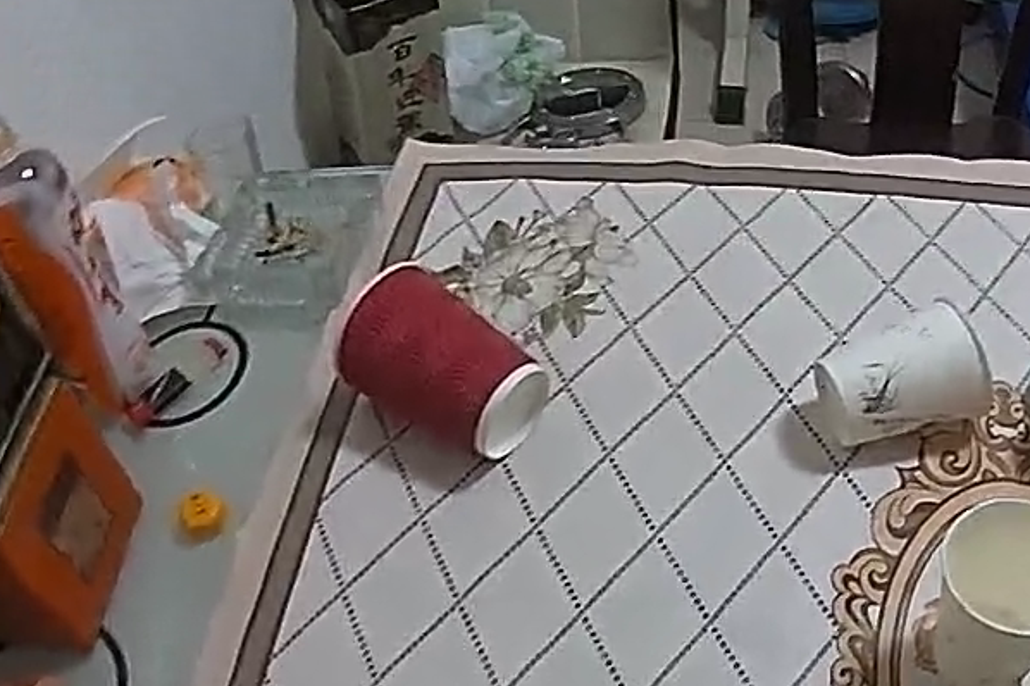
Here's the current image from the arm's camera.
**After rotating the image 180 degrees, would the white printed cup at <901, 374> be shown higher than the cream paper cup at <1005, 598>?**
No

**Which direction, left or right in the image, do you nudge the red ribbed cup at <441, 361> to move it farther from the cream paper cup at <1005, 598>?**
Left

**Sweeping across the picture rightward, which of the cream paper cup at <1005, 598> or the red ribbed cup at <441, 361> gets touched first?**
The red ribbed cup

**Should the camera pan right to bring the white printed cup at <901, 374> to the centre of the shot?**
Yes

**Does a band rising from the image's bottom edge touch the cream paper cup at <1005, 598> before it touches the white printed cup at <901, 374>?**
Yes

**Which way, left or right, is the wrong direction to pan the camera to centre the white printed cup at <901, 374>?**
Left

